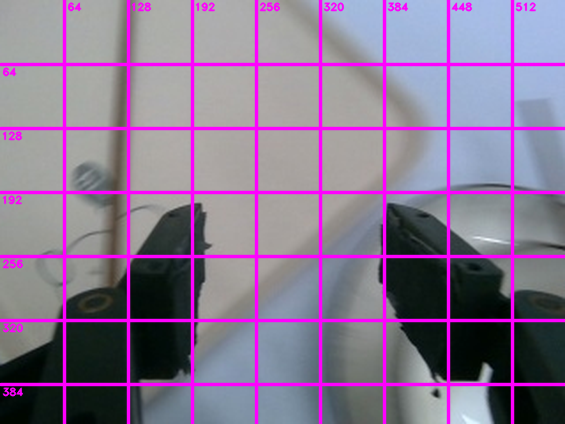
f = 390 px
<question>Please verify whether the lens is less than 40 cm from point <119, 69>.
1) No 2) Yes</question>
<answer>2) Yes</answer>
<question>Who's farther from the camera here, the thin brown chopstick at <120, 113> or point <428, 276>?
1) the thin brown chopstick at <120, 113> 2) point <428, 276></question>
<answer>1) the thin brown chopstick at <120, 113></answer>
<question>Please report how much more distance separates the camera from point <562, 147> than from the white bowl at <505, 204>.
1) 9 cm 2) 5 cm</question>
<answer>2) 5 cm</answer>
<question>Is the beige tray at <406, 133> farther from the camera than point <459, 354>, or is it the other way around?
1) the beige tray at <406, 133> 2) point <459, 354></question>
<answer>1) the beige tray at <406, 133></answer>
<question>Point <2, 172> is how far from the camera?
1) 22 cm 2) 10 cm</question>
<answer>1) 22 cm</answer>
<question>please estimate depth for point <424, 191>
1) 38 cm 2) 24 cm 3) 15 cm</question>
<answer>2) 24 cm</answer>
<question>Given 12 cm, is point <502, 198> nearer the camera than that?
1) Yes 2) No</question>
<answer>2) No</answer>
